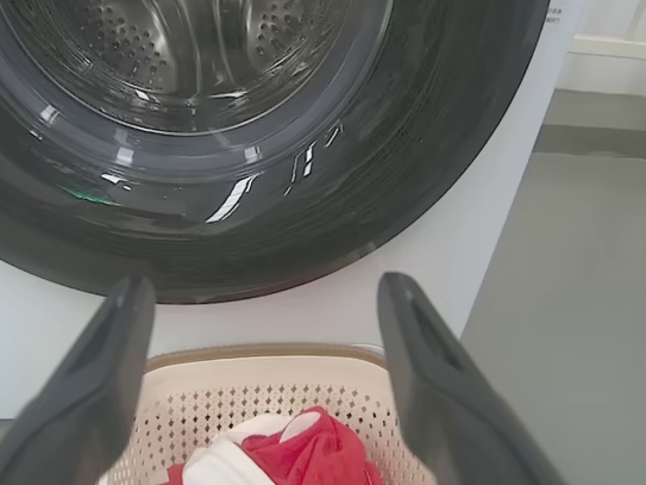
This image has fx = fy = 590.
**Which object, the surface at (355, 406) or the surface at (20, 321), has more distance to the camera?**
The surface at (355, 406).

**Tell me the distance between the perforated steel drum @ (168, 8) and the surface at (581, 210). Write numbers in words.**
Thirty-seven inches.

**The perforated steel drum @ (168, 8) vs the surface at (581, 210), which is nearer the lens?**
The perforated steel drum @ (168, 8).

**What's the range from the camera to the surface at (249, 111)? Write numbers in words.**
Seventeen inches.

